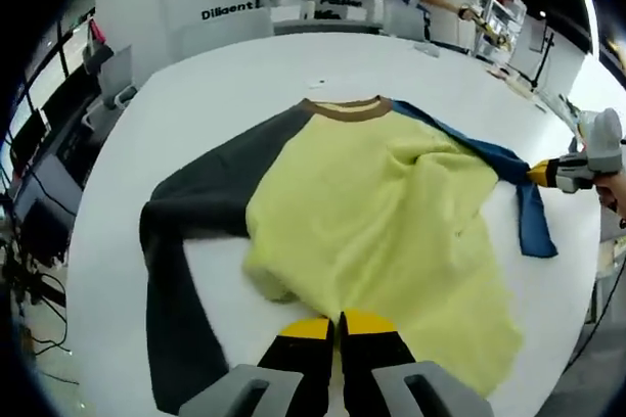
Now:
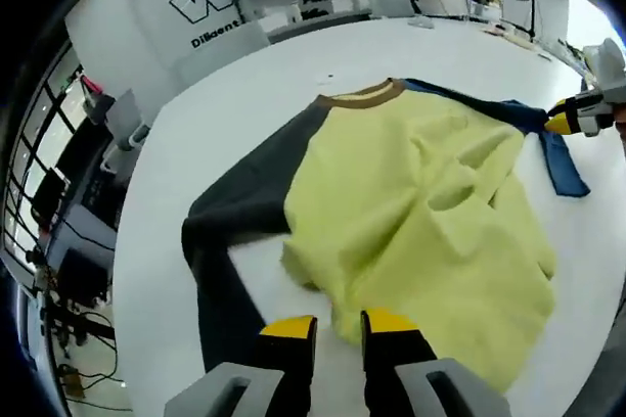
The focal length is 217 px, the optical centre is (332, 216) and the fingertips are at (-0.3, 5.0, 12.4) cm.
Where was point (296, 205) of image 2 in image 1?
[259, 211]
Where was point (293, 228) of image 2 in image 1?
[252, 234]
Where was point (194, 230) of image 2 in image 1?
[153, 215]
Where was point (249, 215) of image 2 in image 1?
[211, 210]
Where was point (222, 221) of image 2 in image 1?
[183, 211]
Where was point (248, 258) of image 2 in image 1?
[202, 255]
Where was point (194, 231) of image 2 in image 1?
[153, 216]
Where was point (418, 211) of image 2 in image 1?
[388, 236]
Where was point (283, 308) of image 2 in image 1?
[236, 314]
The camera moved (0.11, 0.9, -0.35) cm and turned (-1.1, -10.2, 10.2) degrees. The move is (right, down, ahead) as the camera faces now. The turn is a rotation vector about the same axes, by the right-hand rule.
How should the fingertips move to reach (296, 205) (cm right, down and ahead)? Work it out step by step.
In image 1: (259, 211)
Lens distortion: small
Without the rotation = (259, 211) rotated by (1.1, 10.2, -10.2) degrees = (300, 216)
Parallax in y = 216 - 205 = 11 px
Pixels from centre = 216 - 216 = 0 px
Depth = (focal length * move down - pixels from centre * move ahead) / parallax = (217 * 0.9 - 0 * (-0.35)) / 11 = (195.3 - 0) / 11 = 195.3 / 11 = 17.8 cm
Right of the camera = (x - centre x) * depth / focal length = (296 - 332) * 17.8 / 217 = -3.0 cm
Down from the camera = (y - centre y) * depth / focal length = (205 - 216) * 17.8 / 217 = -0.9 cm
From the fingertips = (right, down, depth) - fingertips = (-3.0, -0.9, 17.8) - (-0.3, 5.0, 12.4) = (-2.7, -5.9, 5.4) cm
Between the fingers? no
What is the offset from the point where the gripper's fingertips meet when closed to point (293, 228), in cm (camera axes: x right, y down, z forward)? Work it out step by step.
In image 1: (252, 234)
Lens distortion: too large to triangulate
Depth by eye ~ 16.9 cm
Right of the camera = (x - centre x) * depth / focal length = (293 - 332) * 16.9 / 217 = -3.0 cm
Down from the camera = (y - centre y) * depth / focal length = (228 - 216) * 16.9 / 217 = 0.9 cm
From the fingertips = (right, down, depth) - fingertips = (-3.0, 0.9, 16.9) - (-0.3, 5.0, 12.4) = (-2.7, -4.1, 4.5) cm
Between the fingers? no
